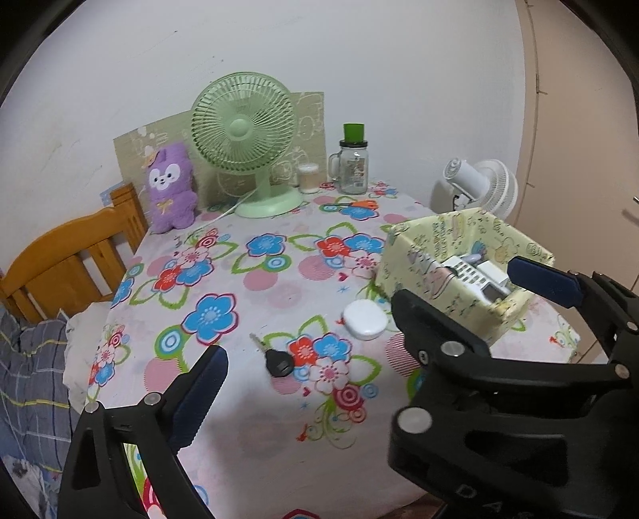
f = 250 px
For the black key located at (x=275, y=361) versus the bench located at (x=255, y=287), closer to the camera is the black key.
In this image, the depth of the point at (x=321, y=184) is roughly 68.7 cm.
Between the point at (x=330, y=133) and the bench located at (x=255, y=287), the distance is 52.5 cm.
